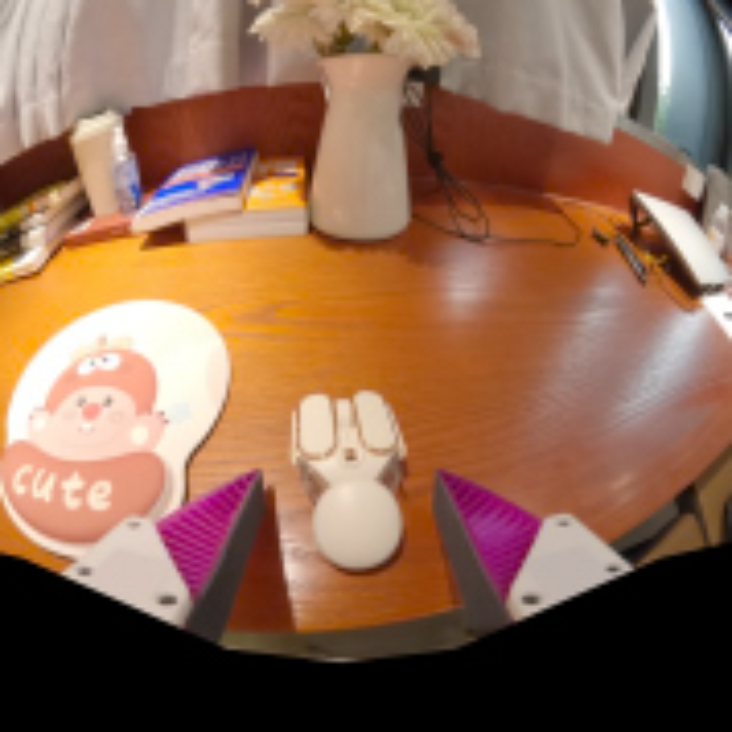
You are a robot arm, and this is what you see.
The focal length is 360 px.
Operator: If you measured from the camera, would the point at (257, 331) or the point at (466, 244) be closer?
A. the point at (466, 244)
B. the point at (257, 331)
Robot: B
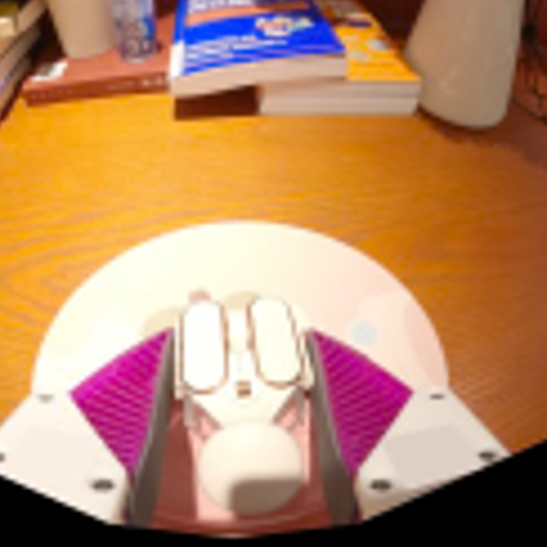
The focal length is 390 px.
Operator: If you measured from the camera, would the point at (369, 127) or the point at (486, 212) be closer?
A. the point at (369, 127)
B. the point at (486, 212)
Robot: B
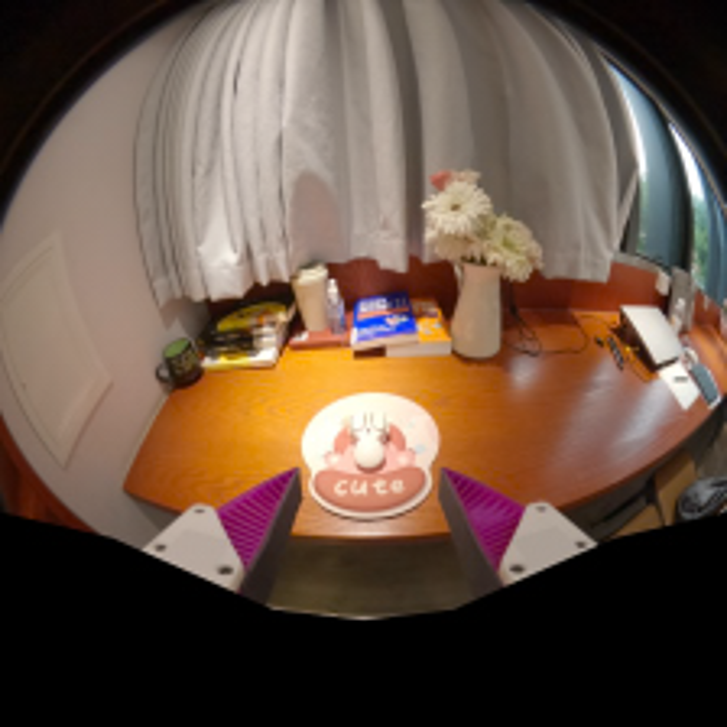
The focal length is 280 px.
Operator: If you measured from the camera, would the point at (352, 556) or the point at (384, 209) be closer?
A. the point at (384, 209)
B. the point at (352, 556)
Robot: A
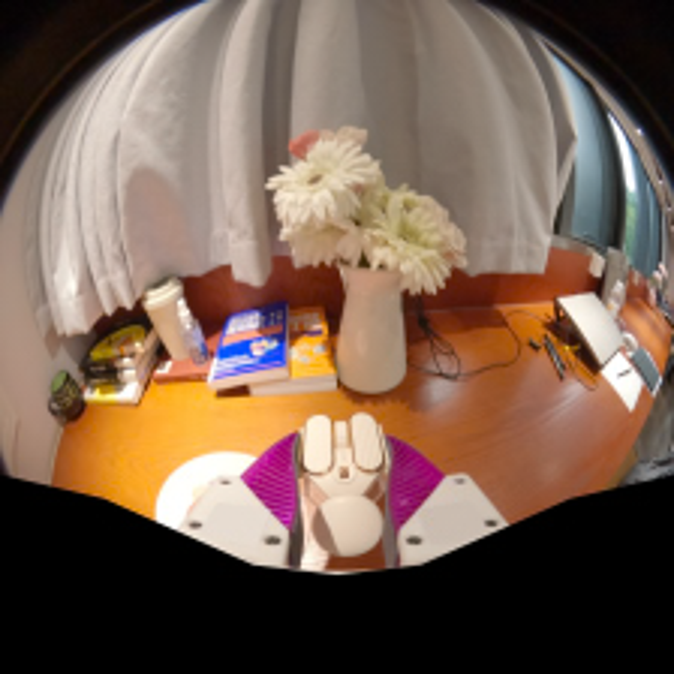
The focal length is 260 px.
Operator: If you measured from the camera, would the point at (552, 281) or the point at (284, 329) be closer?
A. the point at (284, 329)
B. the point at (552, 281)
Robot: A
